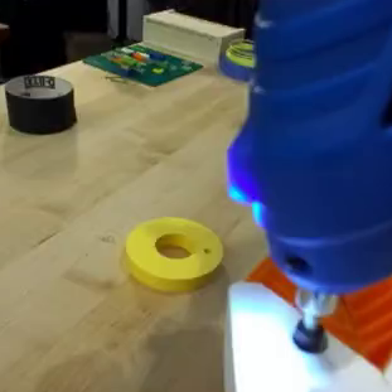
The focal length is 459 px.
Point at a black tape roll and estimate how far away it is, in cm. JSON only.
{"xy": [42, 102], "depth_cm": 57.0}
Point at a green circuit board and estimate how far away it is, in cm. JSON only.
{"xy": [139, 62], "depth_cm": 86.2}
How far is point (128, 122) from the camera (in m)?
0.66
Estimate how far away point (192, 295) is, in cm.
39.6
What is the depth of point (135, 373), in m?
0.33
